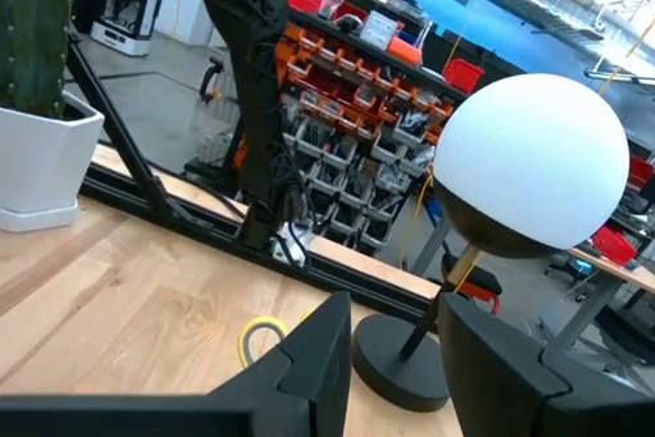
**Question:** If this photo were cropped to just its left half, would most of the potted plant @ 24,129 survive the crop?
**Answer:** yes

**Question:** Which side of the white lamp globe @ 530,162 is the potted plant @ 24,129 not on, left or right?
**Answer:** right

